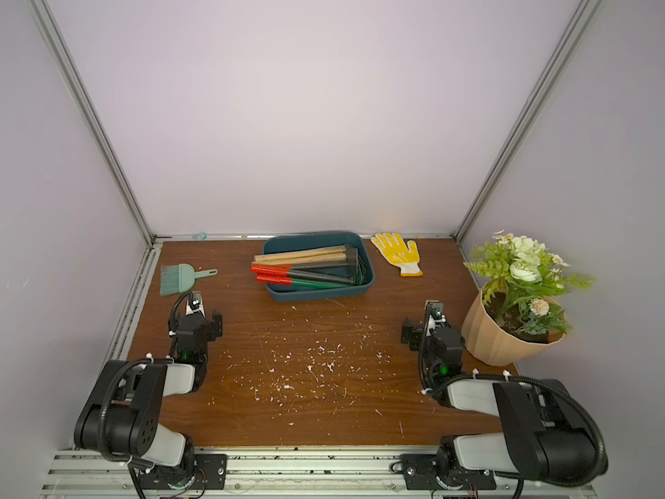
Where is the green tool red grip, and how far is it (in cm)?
(267, 280), 99.5 cm
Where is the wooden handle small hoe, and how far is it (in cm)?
(350, 255), 113.5 cm
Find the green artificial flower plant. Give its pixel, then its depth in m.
(524, 288), 0.744 m
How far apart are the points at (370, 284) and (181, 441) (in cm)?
66.2
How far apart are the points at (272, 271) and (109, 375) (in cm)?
57.9
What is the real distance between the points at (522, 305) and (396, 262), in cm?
41.0
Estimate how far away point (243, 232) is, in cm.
128.8
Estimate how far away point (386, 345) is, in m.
0.957
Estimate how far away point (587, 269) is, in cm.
72.7
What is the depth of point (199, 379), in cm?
70.2
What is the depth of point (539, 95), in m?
0.840
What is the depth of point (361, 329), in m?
0.989
